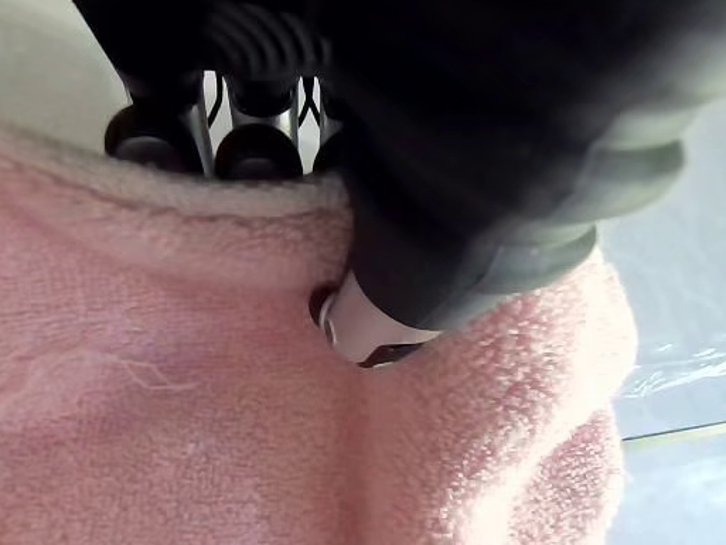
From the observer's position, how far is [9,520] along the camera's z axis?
122 millimetres

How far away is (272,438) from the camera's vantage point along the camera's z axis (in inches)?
5.42

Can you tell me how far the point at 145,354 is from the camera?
135 mm

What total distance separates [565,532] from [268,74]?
14.3 cm

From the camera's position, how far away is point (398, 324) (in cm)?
8.8

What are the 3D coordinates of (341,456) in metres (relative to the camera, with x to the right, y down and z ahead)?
(-0.007, 0.058, 0.133)

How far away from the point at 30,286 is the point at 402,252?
0.407 ft

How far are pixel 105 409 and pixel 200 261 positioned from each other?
0.057m

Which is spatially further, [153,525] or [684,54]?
[153,525]

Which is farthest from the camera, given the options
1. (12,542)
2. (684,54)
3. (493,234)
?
(12,542)

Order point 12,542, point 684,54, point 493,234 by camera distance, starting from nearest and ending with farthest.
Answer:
1. point 684,54
2. point 493,234
3. point 12,542

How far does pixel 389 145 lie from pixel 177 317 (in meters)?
0.103

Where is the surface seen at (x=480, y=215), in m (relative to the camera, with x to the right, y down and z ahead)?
(0.017, -0.008, 0.063)

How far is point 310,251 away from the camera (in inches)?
4.93

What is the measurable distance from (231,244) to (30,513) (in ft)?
0.326

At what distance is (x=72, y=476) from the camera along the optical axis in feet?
0.426

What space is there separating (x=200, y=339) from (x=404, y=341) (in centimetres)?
7.3

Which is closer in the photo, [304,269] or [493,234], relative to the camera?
[493,234]

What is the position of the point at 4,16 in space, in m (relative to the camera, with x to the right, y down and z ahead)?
(-0.147, -0.105, 0.172)

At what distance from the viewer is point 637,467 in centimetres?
19.9

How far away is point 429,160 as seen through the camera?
59 mm

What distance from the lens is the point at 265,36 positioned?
74 mm

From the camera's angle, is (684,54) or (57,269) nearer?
(684,54)
